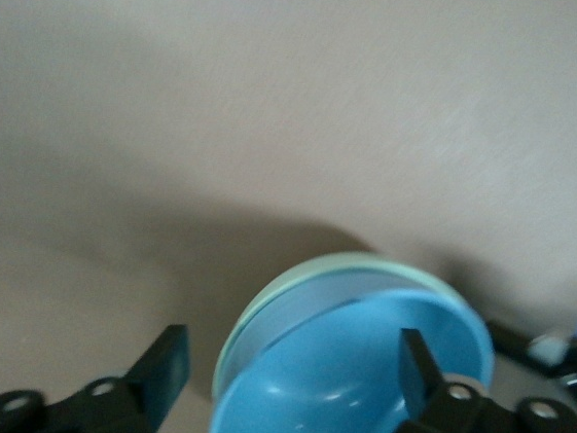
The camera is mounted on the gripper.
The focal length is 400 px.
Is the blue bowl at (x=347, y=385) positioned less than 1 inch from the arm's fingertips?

no

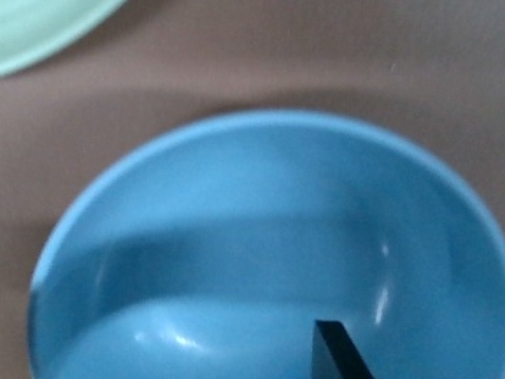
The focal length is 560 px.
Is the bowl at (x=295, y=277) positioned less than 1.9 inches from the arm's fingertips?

no

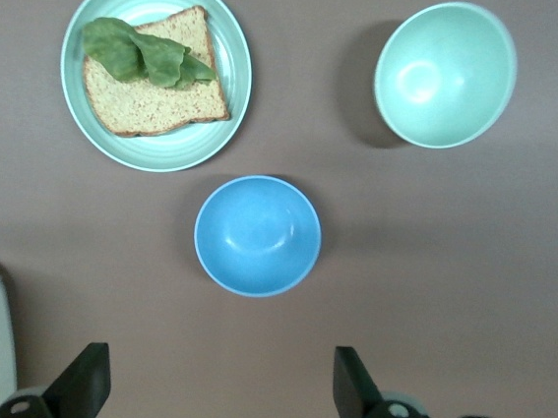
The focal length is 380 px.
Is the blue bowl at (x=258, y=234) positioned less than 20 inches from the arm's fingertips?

yes

